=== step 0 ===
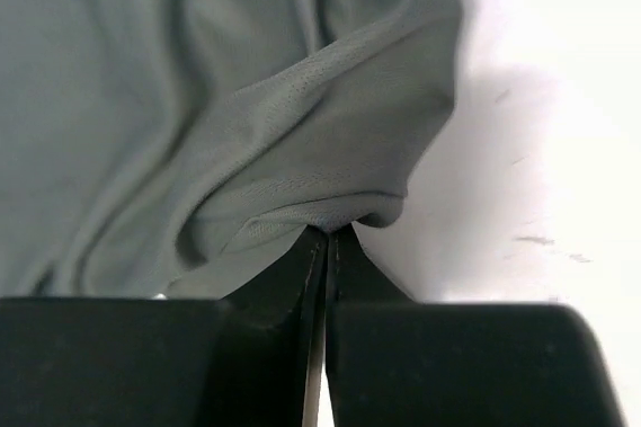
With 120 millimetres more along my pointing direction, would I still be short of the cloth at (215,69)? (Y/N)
N
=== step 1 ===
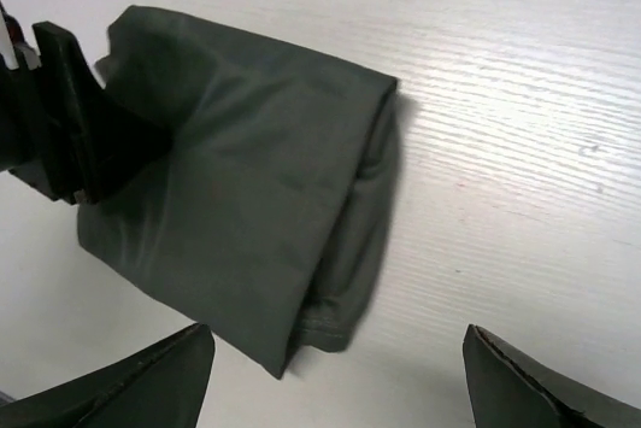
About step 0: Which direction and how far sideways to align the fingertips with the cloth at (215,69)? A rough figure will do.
44 millimetres left
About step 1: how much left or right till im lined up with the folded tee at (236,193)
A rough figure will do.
79 millimetres left
